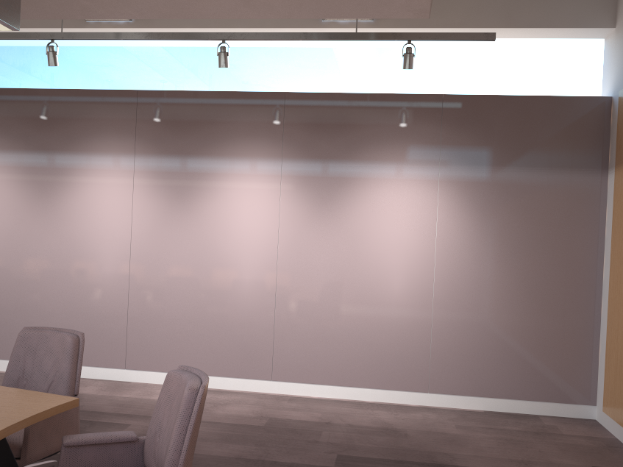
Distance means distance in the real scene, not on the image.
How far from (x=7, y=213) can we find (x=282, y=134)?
10.1 ft

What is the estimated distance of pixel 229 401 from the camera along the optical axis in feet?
20.1

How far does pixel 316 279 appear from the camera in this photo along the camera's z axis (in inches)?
256

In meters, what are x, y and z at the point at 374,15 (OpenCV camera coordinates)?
(0.42, -1.46, 4.42)

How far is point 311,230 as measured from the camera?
6.52 meters

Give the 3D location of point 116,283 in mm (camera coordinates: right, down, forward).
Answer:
(-2038, 523, 6771)

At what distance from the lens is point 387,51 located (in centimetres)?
679

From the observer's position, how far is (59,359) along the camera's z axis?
3.82 m

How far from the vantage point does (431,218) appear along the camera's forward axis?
6.38 meters

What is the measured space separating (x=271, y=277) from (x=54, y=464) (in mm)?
3009

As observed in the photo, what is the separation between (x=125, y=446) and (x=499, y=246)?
432 centimetres

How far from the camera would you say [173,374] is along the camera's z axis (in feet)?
9.75

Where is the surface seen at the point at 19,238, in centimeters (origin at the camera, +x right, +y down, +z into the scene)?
(-312, 5, 691)

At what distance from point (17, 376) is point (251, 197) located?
3.22 meters

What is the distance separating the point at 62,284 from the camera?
684 centimetres

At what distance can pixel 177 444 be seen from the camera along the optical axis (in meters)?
2.62

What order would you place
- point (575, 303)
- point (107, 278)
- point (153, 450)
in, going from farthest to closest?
point (107, 278) → point (575, 303) → point (153, 450)

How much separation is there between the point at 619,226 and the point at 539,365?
150 cm

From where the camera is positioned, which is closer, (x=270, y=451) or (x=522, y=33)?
(x=270, y=451)

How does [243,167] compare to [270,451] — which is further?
[243,167]

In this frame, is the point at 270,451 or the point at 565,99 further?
the point at 565,99

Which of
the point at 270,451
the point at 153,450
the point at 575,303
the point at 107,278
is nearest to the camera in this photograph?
the point at 153,450

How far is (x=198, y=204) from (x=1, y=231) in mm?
2212
